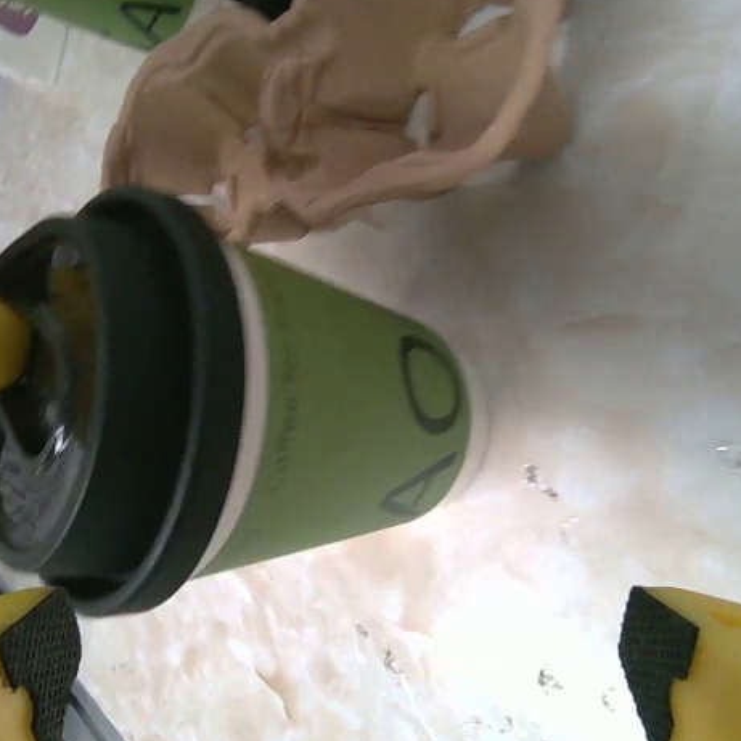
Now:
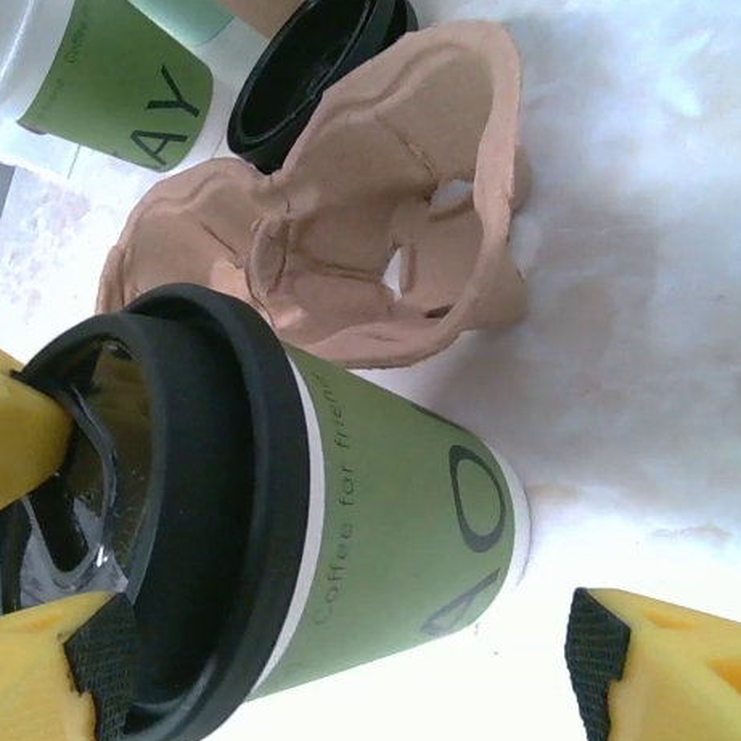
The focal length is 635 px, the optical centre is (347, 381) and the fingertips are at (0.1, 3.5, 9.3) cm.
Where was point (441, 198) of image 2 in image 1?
[471, 27]
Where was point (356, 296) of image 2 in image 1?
[378, 147]
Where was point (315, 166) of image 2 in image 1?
[328, 2]
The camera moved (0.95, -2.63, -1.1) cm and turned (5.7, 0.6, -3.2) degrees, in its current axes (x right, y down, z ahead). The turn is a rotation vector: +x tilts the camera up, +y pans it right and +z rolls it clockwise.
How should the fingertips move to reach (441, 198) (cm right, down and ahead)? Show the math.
Match in image 1: (471, 27)
Lens distortion: small
With the camera's turn undone = (471, 27) rotated by (-5.7, -0.6, 3.2) degrees = (475, 113)
Parallax in y = 113 - 198 = -85 px
Pixels from centre = 113 - 381 = -268 px
Depth = (focal length * move down - pixels from centre * move ahead) / parallax = (635 * (-2.63) - (-268) * (-1.1)) / (-85) = (-1670.05 - 294.8) / (-85) = -1964.85 / (-85) = 23.1 cm
Right of the camera = (x - centre x) * depth / focal length = (441 - 347) * 23.1 / 635 = 3.4 cm
Down from the camera = (y - centre y) * depth / focal length = (198 - 381) * 23.1 / 635 = -6.7 cm
Offset = (right, down, depth) - fingertips = (3.4, -6.7, 23.1) - (0.1, 3.5, 9.3) = (3.3, -10.2, 13.8) cm
Between the fingers? no
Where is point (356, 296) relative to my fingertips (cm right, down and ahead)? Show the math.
Match in image 1: (378, 147)
Lens distortion: small
With the camera's turn undone = (378, 147) rotated by (-5.7, -0.6, 3.2) degrees = (381, 218)
Parallax in y = 218 - 296 = -78 px
Pixels from centre = 218 - 381 = -163 px
Depth = (focal length * move down - pixels from centre * move ahead) / parallax = (635 * (-2.63) - (-163) * (-1.1)) / (-78) = (-1670.05 - 179.3) / (-78) = -1849.35 / (-78) = 23.7 cm
Right of the camera = (x - centre x) * depth / focal length = (356 - 347) * 23.7 / 635 = 0.3 cm
Down from the camera = (y - centre y) * depth / focal length = (296 - 381) * 23.7 / 635 = -3.2 cm
Offset = (right, down, depth) - fingertips = (0.3, -3.2, 23.7) - (0.1, 3.5, 9.3) = (0.2, -6.7, 14.4) cm
Between the fingers? no
